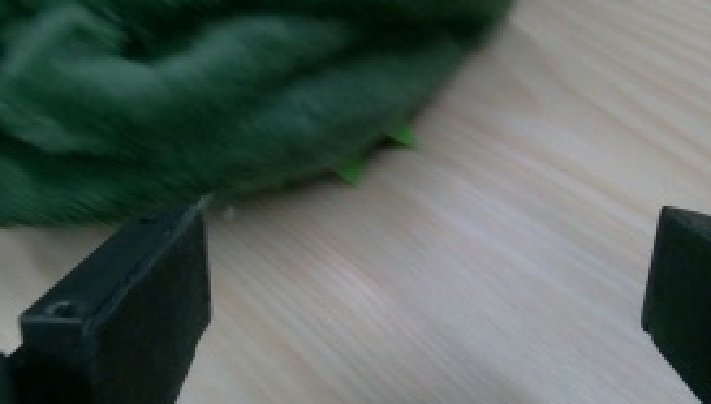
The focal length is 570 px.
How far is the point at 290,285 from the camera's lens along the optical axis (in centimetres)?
15.5

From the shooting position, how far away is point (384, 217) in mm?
163

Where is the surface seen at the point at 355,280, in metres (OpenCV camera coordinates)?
(0.000, 0.021, 0.154)

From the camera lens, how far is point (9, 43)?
135mm

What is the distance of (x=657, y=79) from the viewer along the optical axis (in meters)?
0.18

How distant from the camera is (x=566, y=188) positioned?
6.40 inches

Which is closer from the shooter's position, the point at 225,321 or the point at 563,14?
the point at 225,321

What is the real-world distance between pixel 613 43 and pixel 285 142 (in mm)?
121

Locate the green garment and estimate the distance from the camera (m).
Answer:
(173, 48), 0.141 m

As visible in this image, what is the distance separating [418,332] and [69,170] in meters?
0.10

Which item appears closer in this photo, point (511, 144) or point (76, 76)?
point (76, 76)

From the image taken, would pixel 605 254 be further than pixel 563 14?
No

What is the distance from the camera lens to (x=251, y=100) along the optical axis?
0.468ft

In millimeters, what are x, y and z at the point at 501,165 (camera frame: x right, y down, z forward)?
(44, -11, 168)

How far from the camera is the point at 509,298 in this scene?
0.15 metres

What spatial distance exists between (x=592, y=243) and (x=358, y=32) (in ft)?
0.28

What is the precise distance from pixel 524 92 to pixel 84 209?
0.439ft

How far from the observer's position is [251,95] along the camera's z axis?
0.14m
